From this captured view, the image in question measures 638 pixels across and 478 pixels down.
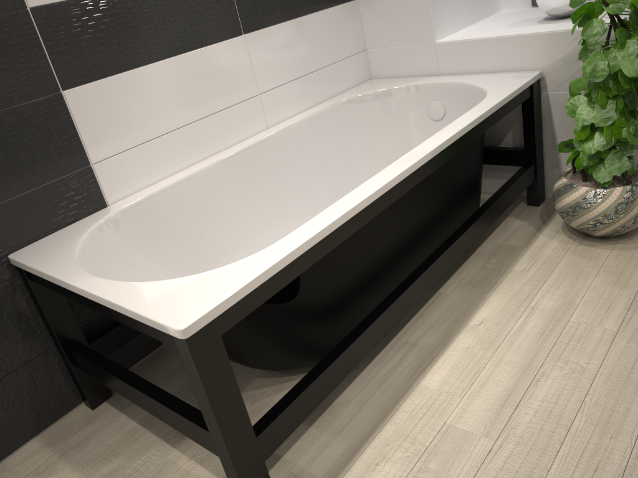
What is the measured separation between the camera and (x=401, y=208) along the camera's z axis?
2022mm

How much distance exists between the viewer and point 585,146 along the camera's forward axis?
2.26m

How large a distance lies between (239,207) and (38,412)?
112cm

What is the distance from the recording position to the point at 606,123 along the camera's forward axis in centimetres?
219

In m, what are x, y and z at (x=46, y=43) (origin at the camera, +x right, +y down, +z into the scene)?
(-0.93, -0.61, 1.89)

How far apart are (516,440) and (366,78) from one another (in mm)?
2238

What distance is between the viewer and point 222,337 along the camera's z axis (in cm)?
172

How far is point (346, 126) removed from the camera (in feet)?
9.75

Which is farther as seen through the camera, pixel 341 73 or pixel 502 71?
pixel 341 73

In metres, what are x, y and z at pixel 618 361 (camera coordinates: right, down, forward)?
(0.96, 0.45, 1.78)

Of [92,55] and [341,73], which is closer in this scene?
[92,55]

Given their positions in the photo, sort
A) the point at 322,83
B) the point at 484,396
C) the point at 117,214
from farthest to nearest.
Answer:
the point at 322,83
the point at 117,214
the point at 484,396

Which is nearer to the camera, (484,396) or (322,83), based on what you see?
(484,396)

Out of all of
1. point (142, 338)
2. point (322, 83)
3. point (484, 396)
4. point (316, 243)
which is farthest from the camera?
point (322, 83)

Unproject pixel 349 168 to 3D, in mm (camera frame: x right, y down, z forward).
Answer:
(165, -283, 3009)

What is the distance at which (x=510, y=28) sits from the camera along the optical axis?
282 cm

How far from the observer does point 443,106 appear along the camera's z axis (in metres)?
2.86

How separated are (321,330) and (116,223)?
0.87 meters

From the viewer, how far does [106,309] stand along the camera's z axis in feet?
4.97

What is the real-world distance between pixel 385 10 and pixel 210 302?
226 cm

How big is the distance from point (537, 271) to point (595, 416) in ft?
2.67

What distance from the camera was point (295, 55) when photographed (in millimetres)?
2787

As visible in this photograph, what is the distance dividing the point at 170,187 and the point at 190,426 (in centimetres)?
102
